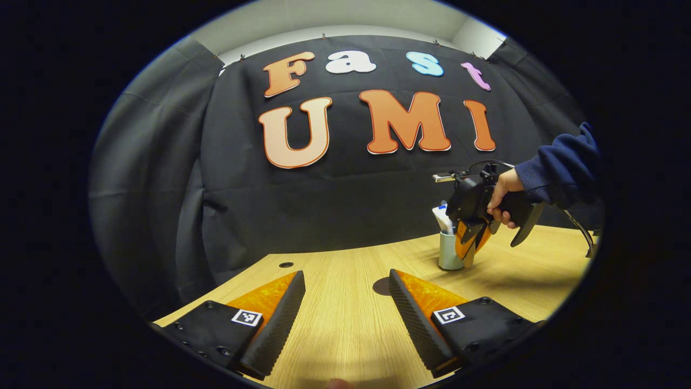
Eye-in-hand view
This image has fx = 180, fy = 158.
Tell me by how much pixel (235, 190) is farther from the camera than pixel (347, 317).
[A] 14.6 in
[B] 9.5 in
[C] 22.4 in
[D] 34.5 in
A
Tell me by how much pixel (321, 152) is farther from the camera than pixel (326, 288).
[A] 15.5 in
[B] 10.0 in
B
I want to know how far pixel (447, 93) is from the camera.
[A] 10.7 in
[B] 5.1 in
[C] 22.3 in
C
how far away is pixel (215, 149) from the camera in this shot
[A] 43.3 in
[B] 22.8 in
B
From the camera, how far is pixel (432, 122)?
[A] 23.2 in
[B] 32.6 in
[C] 11.8 in
[D] 16.5 in
A
